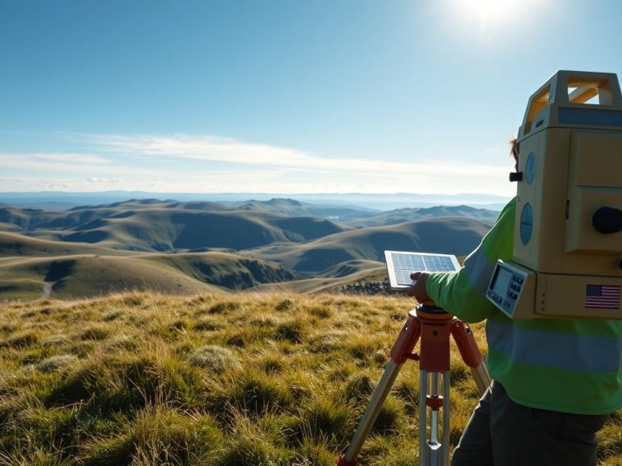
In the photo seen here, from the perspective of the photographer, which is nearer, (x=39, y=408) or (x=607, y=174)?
(x=607, y=174)

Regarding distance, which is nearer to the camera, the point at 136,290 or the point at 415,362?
the point at 415,362

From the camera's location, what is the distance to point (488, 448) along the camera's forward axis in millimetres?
2838

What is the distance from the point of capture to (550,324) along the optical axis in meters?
2.18

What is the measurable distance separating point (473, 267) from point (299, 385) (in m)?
3.50

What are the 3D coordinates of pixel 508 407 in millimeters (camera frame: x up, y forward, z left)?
(-1010, 2393, -1132)

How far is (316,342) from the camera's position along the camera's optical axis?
7192 millimetres

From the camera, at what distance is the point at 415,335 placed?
10.2 ft

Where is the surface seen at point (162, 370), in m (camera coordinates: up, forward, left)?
(-1.77, 5.09, 1.92)

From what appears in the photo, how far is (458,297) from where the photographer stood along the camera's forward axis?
97.2 inches

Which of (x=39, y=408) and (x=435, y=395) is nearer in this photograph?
(x=435, y=395)

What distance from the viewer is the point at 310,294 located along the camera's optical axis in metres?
14.8

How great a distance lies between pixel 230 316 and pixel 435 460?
6343 millimetres

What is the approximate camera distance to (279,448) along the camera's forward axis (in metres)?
4.15

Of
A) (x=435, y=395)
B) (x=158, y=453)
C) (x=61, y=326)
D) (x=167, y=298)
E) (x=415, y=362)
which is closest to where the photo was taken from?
(x=435, y=395)

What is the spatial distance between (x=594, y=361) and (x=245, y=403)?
3.75 m

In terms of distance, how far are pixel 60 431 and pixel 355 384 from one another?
354 centimetres

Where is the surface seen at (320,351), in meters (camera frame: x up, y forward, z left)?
(-2.03, 6.89, -0.14)

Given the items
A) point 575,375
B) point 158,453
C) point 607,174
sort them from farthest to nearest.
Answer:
point 158,453
point 575,375
point 607,174

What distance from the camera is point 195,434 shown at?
4.12m

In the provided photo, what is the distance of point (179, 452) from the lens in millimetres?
4017

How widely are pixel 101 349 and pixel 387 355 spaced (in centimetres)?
446

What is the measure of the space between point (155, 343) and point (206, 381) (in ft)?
5.09
